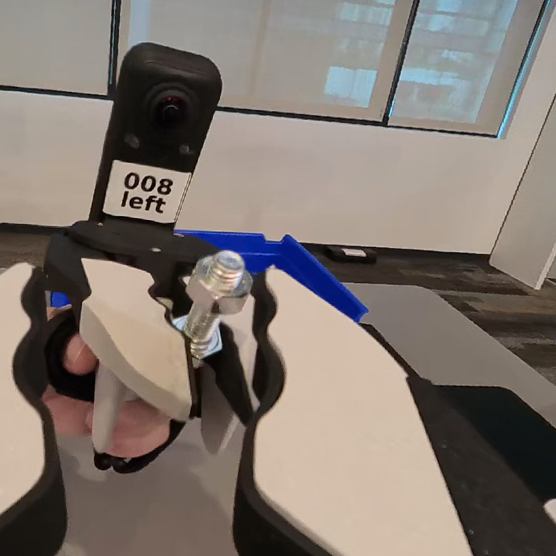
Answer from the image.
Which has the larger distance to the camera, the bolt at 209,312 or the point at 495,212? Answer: point at 495,212
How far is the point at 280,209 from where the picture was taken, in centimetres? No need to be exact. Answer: 321
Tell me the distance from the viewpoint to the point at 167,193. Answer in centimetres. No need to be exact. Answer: 26
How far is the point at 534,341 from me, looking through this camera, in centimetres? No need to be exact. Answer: 274
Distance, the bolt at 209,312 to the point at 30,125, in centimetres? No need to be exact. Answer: 284
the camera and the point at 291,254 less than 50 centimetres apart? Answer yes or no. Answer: no
